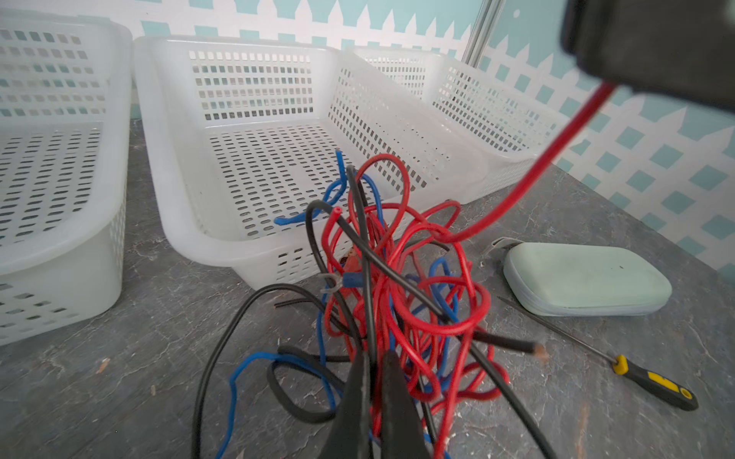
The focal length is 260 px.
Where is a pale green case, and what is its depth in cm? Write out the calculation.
Location: (565, 279)
Edge pixels: (506, 277), (670, 283)
Apparent size = √((670 − 506)² + (283 − 277)²) = 164 px
Real size ≈ 17.7 cm
Distance from the camera = focal length × real size ÷ apparent size = 260 × 17.7 ÷ 164 = 28.1 cm
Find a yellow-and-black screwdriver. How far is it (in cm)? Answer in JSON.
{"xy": [675, 394], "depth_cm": 22.9}
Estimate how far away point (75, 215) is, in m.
0.12
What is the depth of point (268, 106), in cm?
41.1
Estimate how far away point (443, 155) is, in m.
0.28
